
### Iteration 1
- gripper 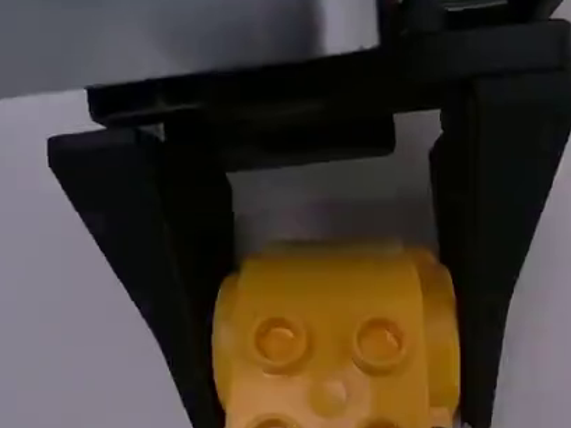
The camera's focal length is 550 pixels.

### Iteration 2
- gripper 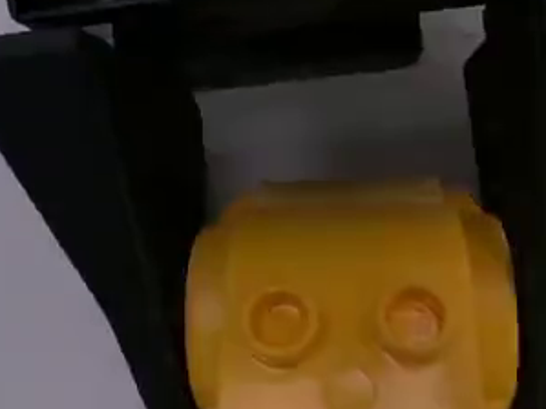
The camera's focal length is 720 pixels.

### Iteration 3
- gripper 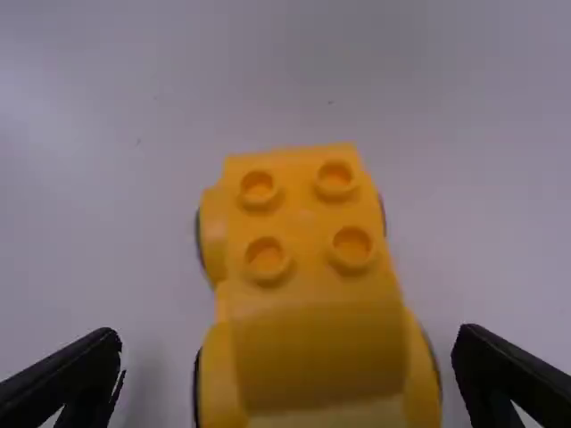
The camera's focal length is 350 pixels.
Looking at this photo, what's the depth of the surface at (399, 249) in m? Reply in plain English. Roughly 0.13 m from the viewpoint.
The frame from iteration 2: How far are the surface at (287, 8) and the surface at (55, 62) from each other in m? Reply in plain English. Roughly 0.03 m in a straight line.
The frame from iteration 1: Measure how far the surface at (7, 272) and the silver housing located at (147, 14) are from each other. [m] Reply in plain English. About 0.15 m, straight-line.
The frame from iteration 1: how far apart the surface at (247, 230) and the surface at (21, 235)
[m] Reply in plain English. They're about 0.07 m apart.
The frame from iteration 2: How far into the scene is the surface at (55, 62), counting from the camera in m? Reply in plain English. Estimated at 0.10 m.
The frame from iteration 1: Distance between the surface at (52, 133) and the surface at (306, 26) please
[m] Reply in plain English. Straight line: 0.17 m.
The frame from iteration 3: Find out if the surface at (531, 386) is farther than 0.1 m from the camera no
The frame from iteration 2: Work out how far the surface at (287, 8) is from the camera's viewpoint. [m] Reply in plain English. About 0.11 m from the camera.
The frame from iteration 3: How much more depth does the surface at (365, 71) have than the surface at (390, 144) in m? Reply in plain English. By about 0.03 m.
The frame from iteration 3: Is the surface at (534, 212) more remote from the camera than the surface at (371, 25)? no
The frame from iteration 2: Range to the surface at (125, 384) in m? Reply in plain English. 0.15 m.
